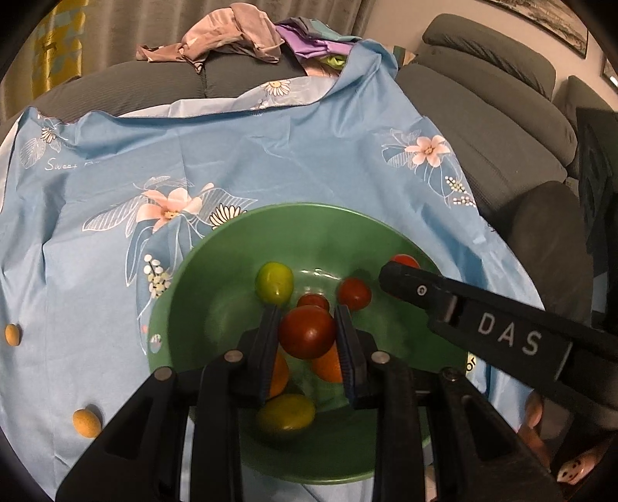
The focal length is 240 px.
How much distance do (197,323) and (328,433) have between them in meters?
0.127

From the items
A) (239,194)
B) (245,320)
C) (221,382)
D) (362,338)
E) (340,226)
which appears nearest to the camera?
(221,382)

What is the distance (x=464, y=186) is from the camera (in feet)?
1.363

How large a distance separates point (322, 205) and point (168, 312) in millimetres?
151

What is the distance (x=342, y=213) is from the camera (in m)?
0.210

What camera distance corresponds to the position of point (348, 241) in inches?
8.77

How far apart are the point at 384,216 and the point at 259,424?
31.8 centimetres

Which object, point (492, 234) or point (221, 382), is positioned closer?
point (221, 382)

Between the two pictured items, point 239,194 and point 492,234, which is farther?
point 492,234

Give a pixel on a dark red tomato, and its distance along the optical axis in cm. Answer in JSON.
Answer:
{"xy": [306, 331], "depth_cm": 10.6}

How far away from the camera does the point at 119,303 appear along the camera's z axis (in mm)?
176

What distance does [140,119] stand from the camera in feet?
1.130

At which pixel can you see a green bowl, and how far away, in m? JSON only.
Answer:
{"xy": [216, 270], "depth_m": 0.176}

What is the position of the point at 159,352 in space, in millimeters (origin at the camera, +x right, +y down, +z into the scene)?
(-81, 54, 100)

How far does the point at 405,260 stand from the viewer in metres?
0.140

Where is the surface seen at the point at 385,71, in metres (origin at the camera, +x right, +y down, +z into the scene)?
(0.218, -0.525, 0.510)

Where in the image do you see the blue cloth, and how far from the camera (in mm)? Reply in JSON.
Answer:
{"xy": [270, 154], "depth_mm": 398}

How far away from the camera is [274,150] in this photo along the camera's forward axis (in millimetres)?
410

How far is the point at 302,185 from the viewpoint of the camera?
14.27 inches

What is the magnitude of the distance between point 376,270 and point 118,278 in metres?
0.270
